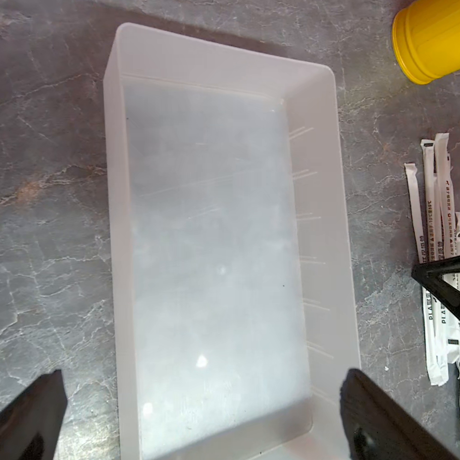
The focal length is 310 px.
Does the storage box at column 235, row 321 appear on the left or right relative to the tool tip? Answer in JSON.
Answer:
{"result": "right"}
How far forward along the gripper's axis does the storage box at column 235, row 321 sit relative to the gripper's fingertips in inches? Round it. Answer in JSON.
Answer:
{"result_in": 5}
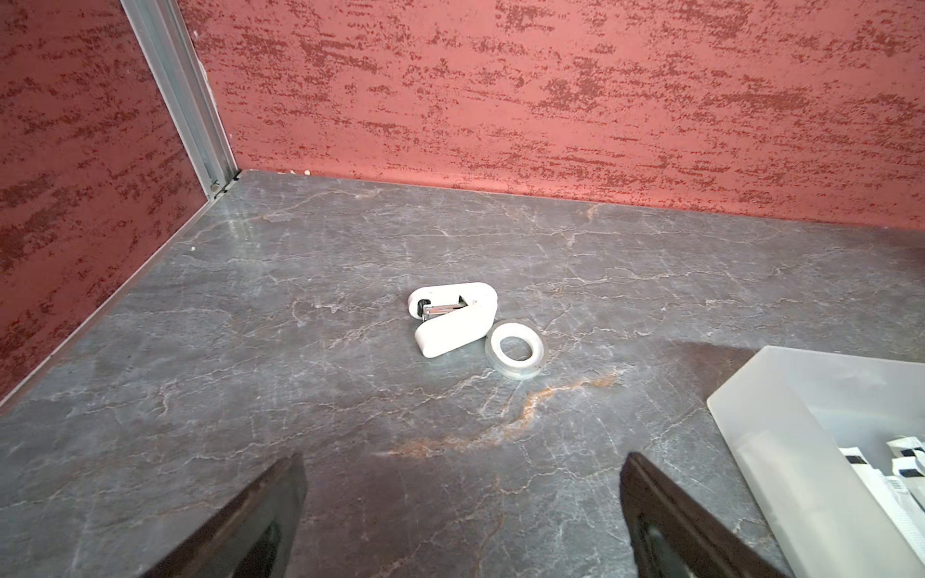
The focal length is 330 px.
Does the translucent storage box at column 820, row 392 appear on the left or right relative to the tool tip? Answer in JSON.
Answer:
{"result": "right"}
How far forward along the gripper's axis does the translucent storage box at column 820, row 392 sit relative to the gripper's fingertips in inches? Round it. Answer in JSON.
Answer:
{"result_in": 4}
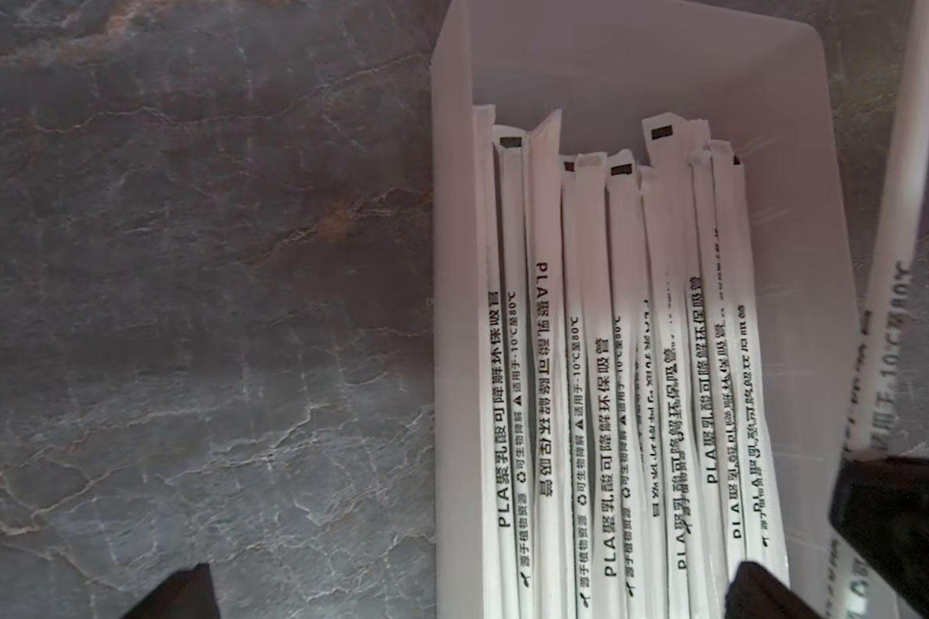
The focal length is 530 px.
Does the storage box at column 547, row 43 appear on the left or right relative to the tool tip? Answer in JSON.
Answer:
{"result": "right"}
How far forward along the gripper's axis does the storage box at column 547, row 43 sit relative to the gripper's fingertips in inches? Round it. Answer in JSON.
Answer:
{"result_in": 8}
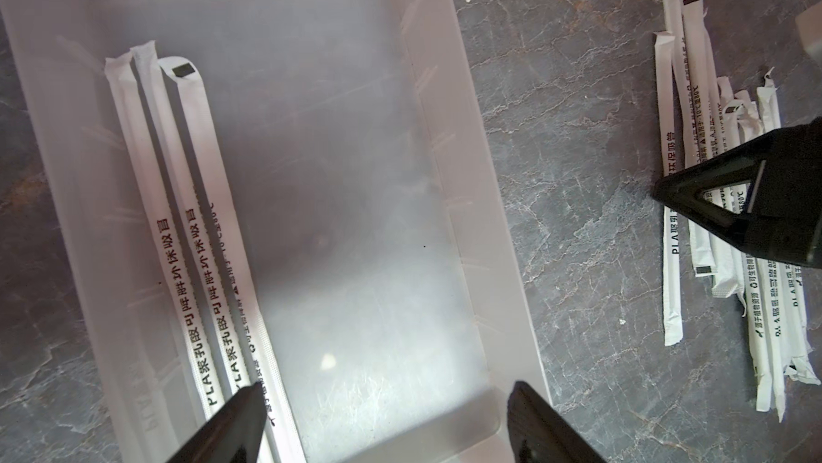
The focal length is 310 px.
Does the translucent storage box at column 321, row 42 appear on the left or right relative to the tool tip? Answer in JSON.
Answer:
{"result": "left"}
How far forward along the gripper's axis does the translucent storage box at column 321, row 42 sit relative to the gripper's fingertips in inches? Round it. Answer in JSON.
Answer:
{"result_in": 6}
